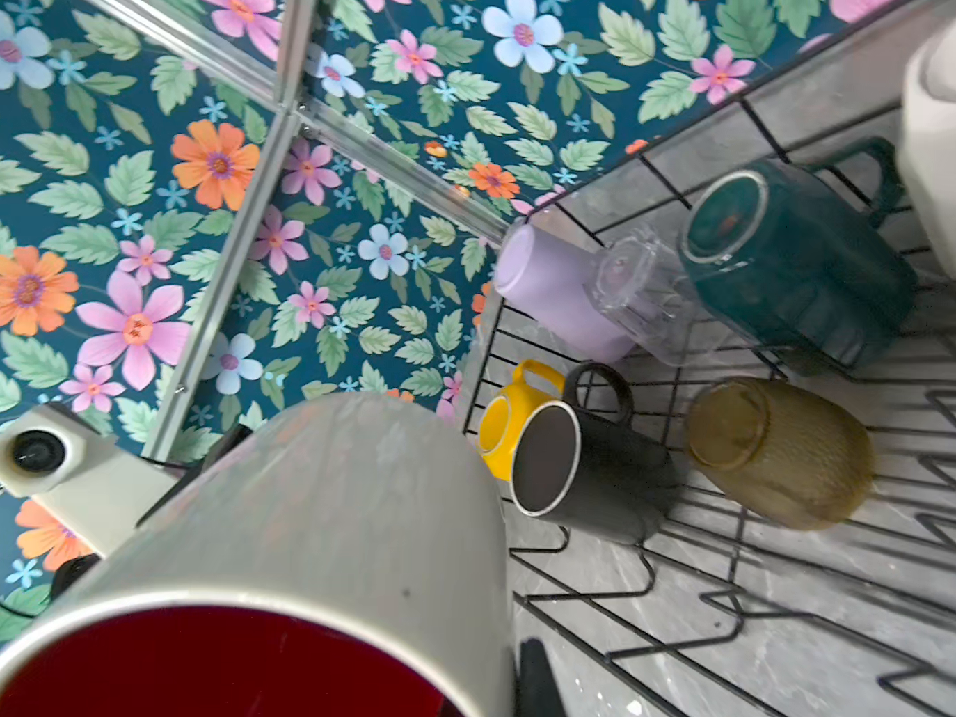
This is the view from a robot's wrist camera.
1. Sorting the lilac tumbler and the teal mug near (797, 273) by pixel x in ascending order, which comes first, the teal mug near (797, 273) or the lilac tumbler?
the lilac tumbler
2. After a 90-degree clockwise rotation of the image, is the teal mug near (797, 273) positioned below or above the lilac tumbler?
below
3. With fake shallow focus locked on the nearest part of the scene, which of the teal mug near (797, 273) or the lilac tumbler would look crisper?
the teal mug
